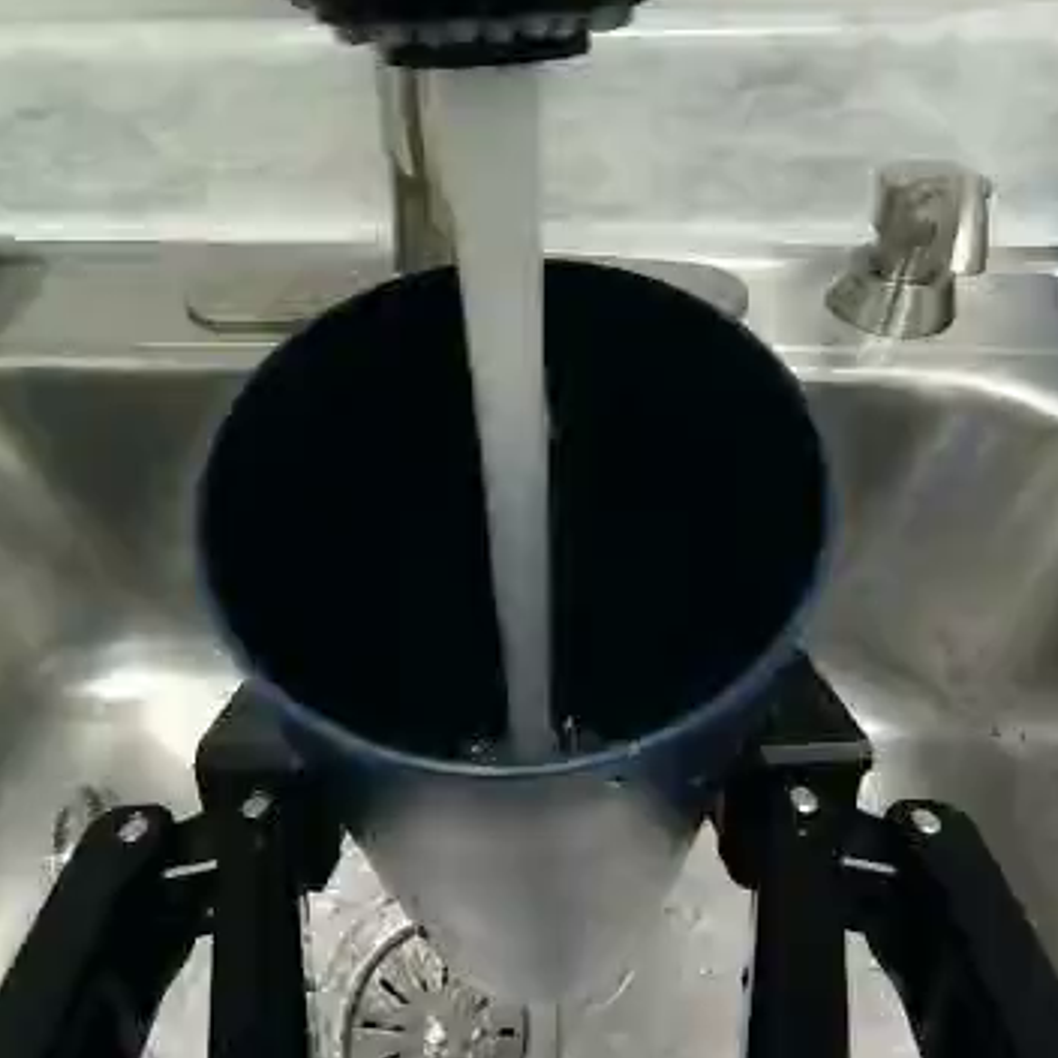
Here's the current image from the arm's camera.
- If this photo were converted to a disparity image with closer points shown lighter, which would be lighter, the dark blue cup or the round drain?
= the dark blue cup
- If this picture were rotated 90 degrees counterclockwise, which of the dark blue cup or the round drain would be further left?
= the dark blue cup
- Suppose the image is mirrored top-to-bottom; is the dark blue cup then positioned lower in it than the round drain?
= yes
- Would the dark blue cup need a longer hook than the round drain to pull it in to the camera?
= no
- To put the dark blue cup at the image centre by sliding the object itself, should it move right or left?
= right
